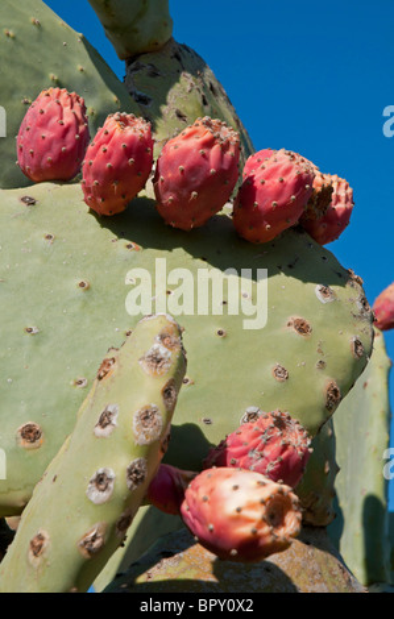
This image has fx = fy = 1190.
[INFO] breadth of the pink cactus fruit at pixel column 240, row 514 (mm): 54
